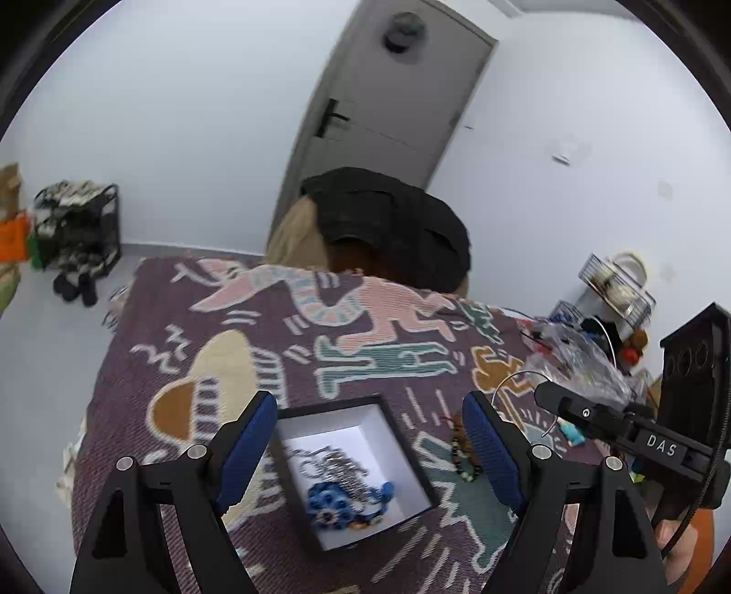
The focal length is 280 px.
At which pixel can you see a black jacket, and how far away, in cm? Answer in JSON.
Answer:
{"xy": [389, 224], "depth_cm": 63.9}

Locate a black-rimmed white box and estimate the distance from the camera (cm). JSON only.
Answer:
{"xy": [379, 423], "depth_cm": 24.7}

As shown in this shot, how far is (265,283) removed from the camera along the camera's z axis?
1.288 ft

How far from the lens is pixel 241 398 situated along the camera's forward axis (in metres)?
0.252

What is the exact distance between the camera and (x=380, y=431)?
245 mm

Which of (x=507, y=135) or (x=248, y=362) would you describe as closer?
(x=248, y=362)

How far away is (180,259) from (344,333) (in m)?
0.268

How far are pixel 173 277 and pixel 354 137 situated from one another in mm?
1402

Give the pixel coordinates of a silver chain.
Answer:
(336, 464)

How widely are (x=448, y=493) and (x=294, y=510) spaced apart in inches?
6.90

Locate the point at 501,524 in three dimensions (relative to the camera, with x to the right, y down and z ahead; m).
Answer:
(0.151, 0.233, 0.227)

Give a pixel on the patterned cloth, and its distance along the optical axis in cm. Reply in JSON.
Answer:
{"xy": [274, 329], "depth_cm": 34.4}

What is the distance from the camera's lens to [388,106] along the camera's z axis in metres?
1.244

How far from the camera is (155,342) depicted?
245 mm

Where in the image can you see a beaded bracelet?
(464, 455)

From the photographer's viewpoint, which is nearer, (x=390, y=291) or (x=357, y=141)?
(x=390, y=291)

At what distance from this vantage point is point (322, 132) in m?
1.263

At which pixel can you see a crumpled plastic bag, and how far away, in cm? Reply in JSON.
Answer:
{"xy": [571, 357], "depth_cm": 48.3}

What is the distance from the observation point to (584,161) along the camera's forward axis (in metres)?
0.739

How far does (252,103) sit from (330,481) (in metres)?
1.581

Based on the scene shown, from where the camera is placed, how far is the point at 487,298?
123.0cm

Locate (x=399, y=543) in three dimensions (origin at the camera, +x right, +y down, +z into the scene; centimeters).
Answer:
(2.8, 20.1, 19.0)
